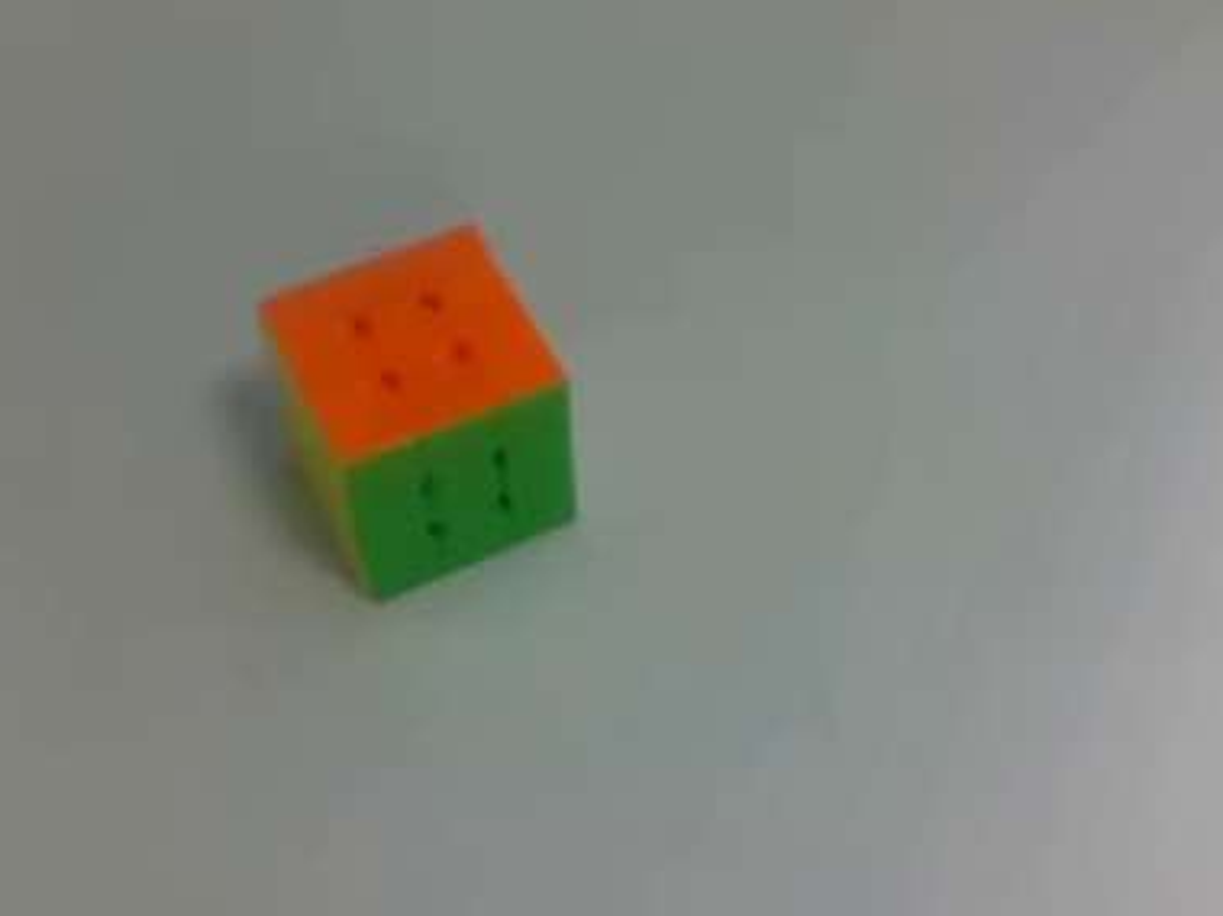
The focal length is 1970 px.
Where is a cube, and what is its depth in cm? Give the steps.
Location: (427, 404)
Edge pixels: (368, 263), (487, 552)
Size in pixels = √((487 - 368)² + (552 - 263)²) = 313 px
True size ≈ 7.3 cm
Distance from the camera = focal length × true size / size in pixels = 1970 × 7.3 / 313 = 45.9 cm
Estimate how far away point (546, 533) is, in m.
0.470
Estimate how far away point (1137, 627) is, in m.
0.448
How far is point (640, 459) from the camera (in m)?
0.483
